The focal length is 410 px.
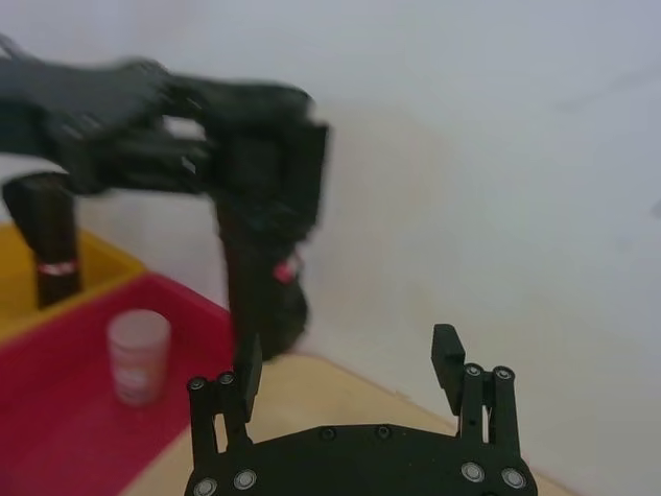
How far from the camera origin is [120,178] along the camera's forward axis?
15.2 cm

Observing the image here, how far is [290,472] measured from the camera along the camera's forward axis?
10.0cm

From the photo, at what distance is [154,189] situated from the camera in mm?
157

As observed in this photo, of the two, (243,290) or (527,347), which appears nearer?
(243,290)

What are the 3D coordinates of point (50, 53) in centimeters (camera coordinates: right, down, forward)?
(-29.1, -20.2, 42.3)

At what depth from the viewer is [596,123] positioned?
233 millimetres

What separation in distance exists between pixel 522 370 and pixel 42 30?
552 mm

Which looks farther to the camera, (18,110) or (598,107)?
(598,107)

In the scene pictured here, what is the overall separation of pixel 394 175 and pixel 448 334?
161 mm

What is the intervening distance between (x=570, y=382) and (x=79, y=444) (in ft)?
1.28

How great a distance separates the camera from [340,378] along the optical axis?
0.38m

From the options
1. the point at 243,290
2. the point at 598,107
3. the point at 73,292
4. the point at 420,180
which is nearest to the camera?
the point at 243,290

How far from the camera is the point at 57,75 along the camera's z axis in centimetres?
16.9

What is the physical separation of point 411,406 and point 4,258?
1.602ft

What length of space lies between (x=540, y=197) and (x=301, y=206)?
0.561ft

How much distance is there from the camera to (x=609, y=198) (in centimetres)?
24.4

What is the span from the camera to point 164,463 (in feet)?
0.91

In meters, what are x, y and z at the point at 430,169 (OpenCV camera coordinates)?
(0.071, -0.055, 0.289)

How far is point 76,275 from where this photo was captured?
0.44m

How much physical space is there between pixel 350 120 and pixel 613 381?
0.26 meters

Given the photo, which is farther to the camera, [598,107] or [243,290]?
[598,107]

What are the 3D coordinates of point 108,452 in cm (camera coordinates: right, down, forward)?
(-18.5, 17.1, 33.9)

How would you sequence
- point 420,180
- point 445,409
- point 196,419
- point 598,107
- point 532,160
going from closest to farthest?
point 196,419 → point 598,107 → point 532,160 → point 420,180 → point 445,409
